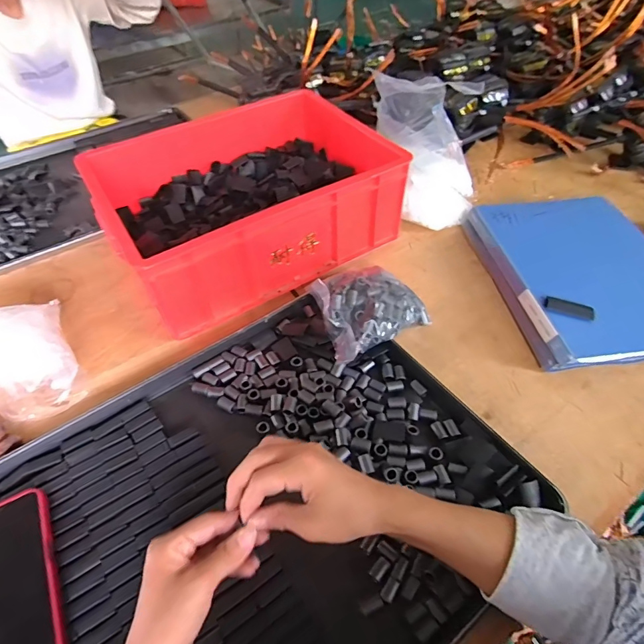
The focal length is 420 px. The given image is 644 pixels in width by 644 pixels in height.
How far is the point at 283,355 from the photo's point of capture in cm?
54.7

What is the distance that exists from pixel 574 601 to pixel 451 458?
0.159 meters

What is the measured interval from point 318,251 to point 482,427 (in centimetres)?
32.2

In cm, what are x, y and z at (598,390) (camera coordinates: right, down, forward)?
(33.4, 8.2, 51.3)

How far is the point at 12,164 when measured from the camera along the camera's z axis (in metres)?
0.905

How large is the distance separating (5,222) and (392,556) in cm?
79.8

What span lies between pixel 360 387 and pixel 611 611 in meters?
0.291

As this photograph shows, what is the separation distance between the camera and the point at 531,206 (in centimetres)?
69.0

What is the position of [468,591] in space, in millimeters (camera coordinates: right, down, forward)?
(129, 237, 373)

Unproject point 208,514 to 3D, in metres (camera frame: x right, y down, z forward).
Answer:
(-0.095, 0.162, 0.357)

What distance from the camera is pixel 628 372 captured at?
52.6 centimetres

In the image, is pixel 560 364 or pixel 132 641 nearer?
pixel 132 641

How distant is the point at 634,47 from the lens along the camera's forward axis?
0.899 meters

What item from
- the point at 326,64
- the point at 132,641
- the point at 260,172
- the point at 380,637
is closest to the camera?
the point at 132,641

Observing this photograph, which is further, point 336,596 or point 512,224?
point 512,224

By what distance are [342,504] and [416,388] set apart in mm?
213

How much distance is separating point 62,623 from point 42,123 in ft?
3.759

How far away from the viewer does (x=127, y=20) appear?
101.1cm

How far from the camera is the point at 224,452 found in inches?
18.10

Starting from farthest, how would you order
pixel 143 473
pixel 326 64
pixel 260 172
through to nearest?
pixel 326 64 → pixel 260 172 → pixel 143 473

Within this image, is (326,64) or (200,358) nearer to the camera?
(200,358)

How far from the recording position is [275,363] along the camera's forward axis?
536 mm

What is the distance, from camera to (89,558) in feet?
1.295
